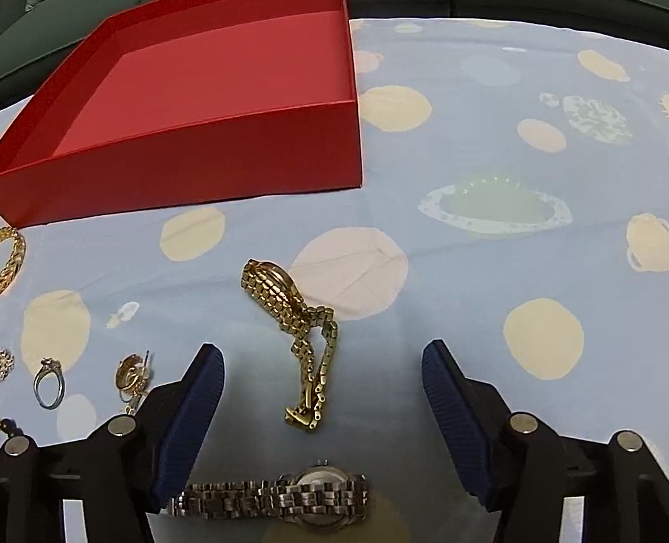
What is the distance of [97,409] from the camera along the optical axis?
0.136m

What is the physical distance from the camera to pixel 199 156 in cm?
16.0

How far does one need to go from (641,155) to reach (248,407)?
0.253 m

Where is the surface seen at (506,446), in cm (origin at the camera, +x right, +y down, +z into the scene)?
(3.8, 3.9, 7.3)

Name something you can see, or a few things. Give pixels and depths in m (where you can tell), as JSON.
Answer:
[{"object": "empty red box", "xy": [192, 151], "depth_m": 0.157}, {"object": "silver watch", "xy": [281, 492], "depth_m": 0.112}, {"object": "ring", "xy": [47, 381]}, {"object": "gold watch", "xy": [300, 333], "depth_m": 0.142}]

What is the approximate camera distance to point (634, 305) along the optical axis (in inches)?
5.21

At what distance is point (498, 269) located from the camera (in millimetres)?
151

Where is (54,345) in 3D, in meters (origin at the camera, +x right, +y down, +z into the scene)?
(-0.137, 0.039, 0.153)

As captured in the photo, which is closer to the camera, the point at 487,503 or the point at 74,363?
the point at 487,503

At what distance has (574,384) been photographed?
122mm

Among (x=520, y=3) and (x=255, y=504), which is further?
(x=520, y=3)

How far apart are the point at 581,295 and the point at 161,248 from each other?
0.192 meters

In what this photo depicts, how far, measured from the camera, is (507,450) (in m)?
0.072

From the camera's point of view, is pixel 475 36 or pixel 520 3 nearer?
pixel 475 36

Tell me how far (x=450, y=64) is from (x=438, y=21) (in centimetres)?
7.8

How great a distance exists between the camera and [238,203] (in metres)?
0.185

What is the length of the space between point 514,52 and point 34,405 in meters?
0.379

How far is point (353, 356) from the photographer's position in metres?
0.140
